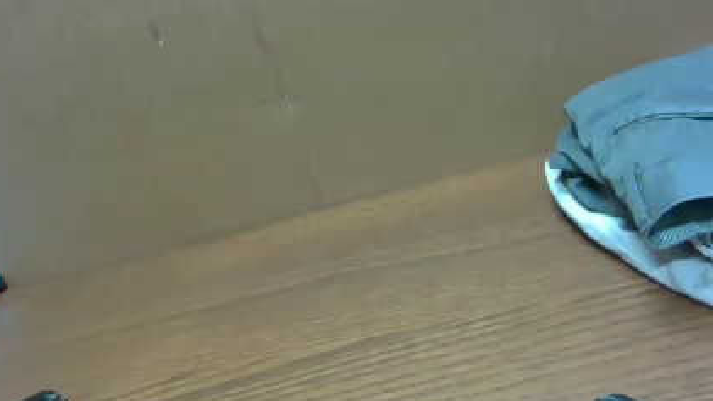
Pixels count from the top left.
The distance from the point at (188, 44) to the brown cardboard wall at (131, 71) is 2.8 in.
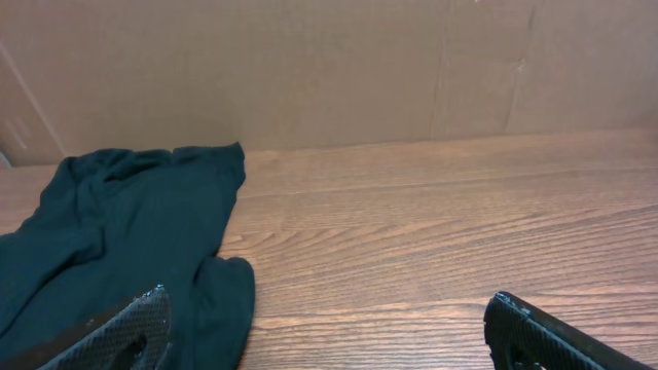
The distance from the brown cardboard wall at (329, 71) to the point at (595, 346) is 20.9 in.
